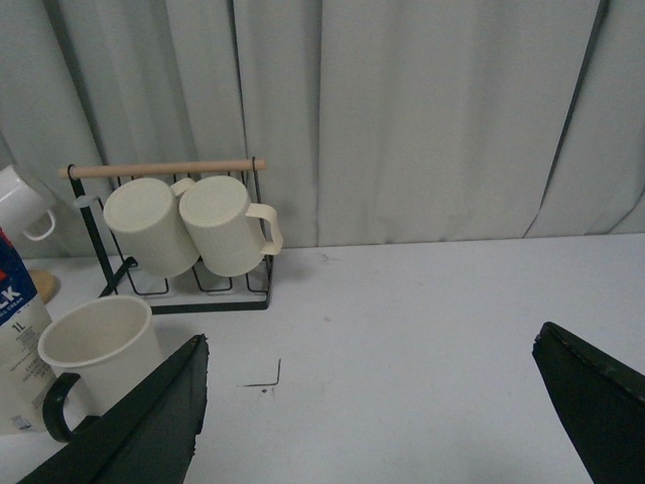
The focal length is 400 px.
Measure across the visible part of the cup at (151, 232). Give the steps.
Physical span ≈ 11.2 cm
Edges: (147, 178), (154, 274)
Span in the image = √((154 - 147)² + (274 - 178)²) = 96 px
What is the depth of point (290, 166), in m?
0.549
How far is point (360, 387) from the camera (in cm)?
41.0
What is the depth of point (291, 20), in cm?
44.5
